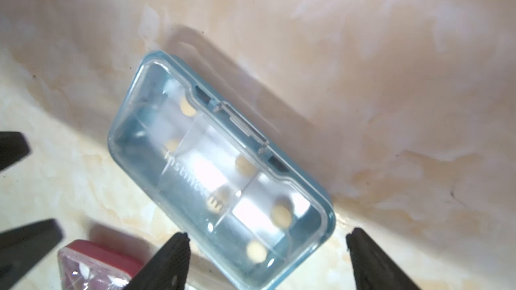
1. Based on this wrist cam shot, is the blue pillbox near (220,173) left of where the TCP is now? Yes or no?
yes
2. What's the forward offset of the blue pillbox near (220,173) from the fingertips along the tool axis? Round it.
Roughly 0.04 m ahead of the tips.
